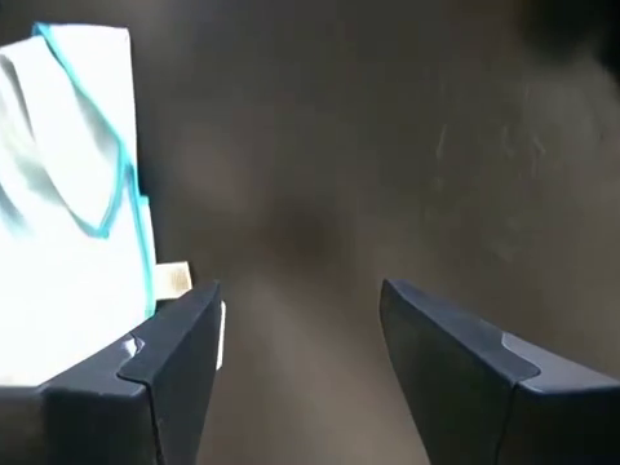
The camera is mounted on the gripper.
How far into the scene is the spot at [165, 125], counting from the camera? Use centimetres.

It's about 29.6 cm away.

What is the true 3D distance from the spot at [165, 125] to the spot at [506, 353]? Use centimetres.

They're about 28.0 cm apart.

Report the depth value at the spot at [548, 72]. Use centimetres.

The spot at [548, 72] sits about 31.3 cm away.

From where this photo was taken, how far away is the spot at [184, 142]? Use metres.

The spot at [184, 142] sits about 0.297 m away.

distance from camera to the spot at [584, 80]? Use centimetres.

Somewhere near 31.5 cm.

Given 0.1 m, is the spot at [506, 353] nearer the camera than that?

yes

